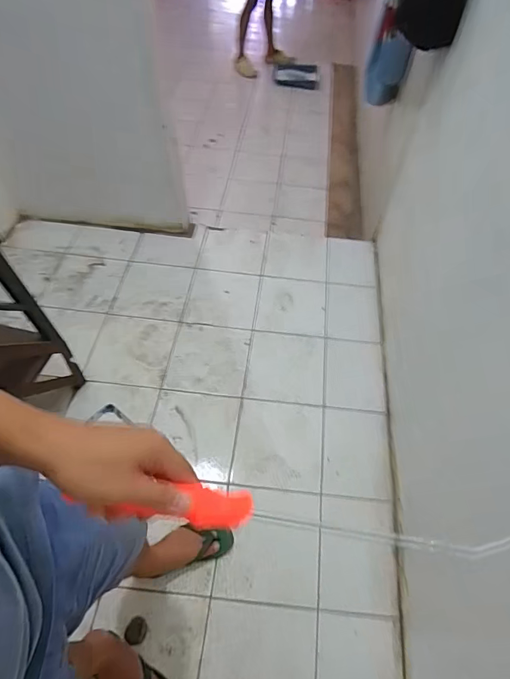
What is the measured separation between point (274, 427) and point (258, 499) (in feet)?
0.81

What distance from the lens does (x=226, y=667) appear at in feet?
3.45

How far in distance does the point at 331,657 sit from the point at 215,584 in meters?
0.34

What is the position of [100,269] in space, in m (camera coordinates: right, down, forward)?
(-0.644, -0.300, 1.708)

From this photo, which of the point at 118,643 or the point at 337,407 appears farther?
the point at 337,407

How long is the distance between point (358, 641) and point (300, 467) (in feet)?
1.50

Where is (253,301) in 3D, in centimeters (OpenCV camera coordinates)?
(-0.4, -16.4, 164.7)

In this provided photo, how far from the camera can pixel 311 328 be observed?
1.56m

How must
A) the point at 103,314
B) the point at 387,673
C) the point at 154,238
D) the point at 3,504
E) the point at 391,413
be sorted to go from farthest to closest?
the point at 154,238 > the point at 103,314 > the point at 391,413 > the point at 387,673 > the point at 3,504

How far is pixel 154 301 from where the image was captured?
161.7cm

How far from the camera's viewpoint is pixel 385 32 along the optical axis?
1193 mm

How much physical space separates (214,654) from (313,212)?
5.996 ft

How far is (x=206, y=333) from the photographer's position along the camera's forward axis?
1.55m

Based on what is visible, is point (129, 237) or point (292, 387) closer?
point (292, 387)

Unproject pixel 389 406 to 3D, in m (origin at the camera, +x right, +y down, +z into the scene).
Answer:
(0.485, 0.237, 1.419)

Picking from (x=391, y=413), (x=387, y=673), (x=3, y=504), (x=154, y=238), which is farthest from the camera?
(x=154, y=238)

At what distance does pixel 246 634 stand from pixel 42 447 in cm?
104.0

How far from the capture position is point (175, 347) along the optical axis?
59.77 inches

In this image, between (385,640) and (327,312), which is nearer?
(385,640)

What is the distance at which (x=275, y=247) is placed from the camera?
181.4 centimetres

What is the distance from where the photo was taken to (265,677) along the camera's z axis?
1.04 meters

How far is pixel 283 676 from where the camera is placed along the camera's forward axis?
3.412 ft

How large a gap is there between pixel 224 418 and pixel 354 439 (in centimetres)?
45.2
